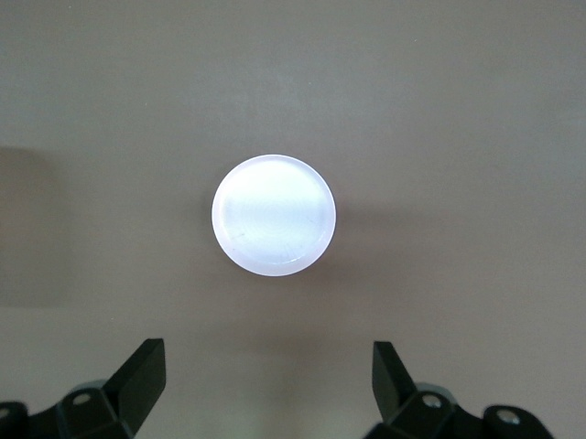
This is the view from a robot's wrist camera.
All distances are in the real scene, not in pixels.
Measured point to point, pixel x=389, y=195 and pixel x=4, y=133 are 0.58 meters apart.
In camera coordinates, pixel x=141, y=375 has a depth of 0.13 meters.
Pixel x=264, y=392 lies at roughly 0.60 meters from the camera.
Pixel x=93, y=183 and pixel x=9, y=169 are 0.13 meters apart.
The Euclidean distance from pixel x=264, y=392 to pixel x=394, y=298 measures 0.27 meters.
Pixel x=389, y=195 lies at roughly 0.54 meters from the camera.
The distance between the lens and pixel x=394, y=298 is 0.57 meters.
